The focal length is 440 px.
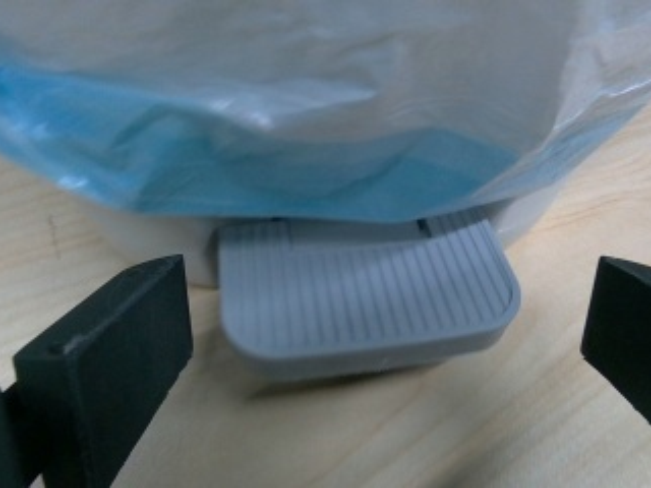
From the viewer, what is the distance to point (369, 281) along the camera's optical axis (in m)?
0.102

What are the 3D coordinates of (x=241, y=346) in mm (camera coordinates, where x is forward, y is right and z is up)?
(93, -17, -21)

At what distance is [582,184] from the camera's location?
0.169 m

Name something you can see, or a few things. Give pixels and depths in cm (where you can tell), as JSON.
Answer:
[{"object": "grey ribbed foot pedal", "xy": [365, 295], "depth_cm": 10.0}, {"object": "clear liner bag", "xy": [253, 112]}]

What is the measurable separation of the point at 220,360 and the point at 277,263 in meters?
0.035

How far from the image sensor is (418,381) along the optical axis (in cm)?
11.8

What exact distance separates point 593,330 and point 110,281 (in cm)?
9.2

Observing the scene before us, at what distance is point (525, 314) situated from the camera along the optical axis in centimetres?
13.2

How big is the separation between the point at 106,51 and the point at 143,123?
0.011 meters

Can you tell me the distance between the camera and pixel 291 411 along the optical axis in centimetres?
11.2

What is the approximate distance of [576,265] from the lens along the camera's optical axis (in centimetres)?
14.4

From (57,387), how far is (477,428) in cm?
9.5

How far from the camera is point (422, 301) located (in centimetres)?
9.9

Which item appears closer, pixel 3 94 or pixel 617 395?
pixel 3 94

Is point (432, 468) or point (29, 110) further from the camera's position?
point (432, 468)

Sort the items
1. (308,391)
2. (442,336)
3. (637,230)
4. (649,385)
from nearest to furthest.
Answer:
1. (649,385)
2. (442,336)
3. (308,391)
4. (637,230)

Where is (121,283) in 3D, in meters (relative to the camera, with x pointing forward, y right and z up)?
(0.078, -0.035, -0.007)

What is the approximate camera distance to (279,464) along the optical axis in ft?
0.344
